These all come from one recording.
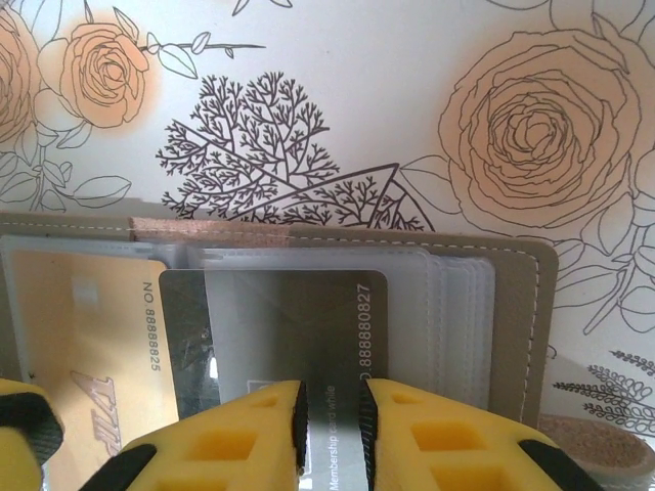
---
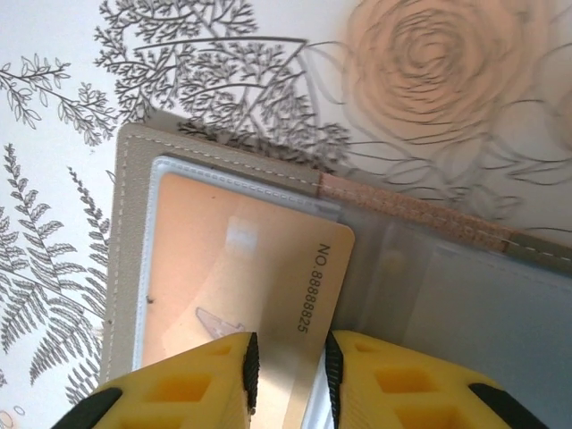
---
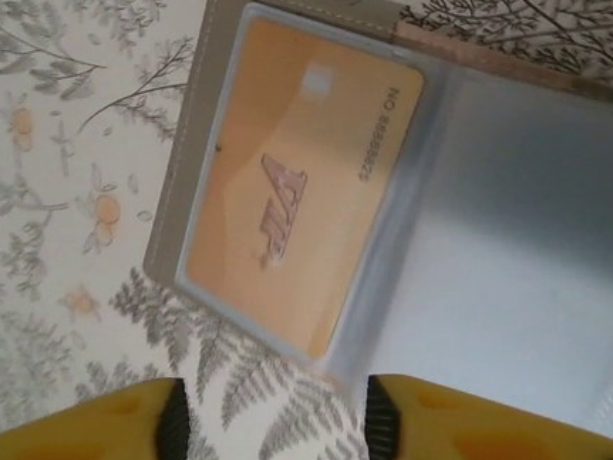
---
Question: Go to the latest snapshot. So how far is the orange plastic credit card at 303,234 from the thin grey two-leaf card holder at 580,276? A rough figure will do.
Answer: About 3 in apart.

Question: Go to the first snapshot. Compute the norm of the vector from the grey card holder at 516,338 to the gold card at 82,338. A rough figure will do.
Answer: The distance is about 4 in.

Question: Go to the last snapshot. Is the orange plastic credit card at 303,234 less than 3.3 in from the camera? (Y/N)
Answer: N

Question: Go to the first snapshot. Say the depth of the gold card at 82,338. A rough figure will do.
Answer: 4 in, roughly.

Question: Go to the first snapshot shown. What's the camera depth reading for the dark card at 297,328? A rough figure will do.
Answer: Somewhere near 4 in.

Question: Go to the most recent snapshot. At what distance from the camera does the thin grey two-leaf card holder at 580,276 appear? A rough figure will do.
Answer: Depth: 5 in.

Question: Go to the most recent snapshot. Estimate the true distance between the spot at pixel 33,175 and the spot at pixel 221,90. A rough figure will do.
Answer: About 4 in apart.

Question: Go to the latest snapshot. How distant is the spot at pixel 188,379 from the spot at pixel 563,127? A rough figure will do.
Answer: It's about 6 in.

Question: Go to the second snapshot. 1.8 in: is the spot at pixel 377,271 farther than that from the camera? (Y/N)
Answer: Y

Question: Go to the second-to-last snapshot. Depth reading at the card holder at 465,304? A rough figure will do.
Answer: It's roughly 3 in from the lens.

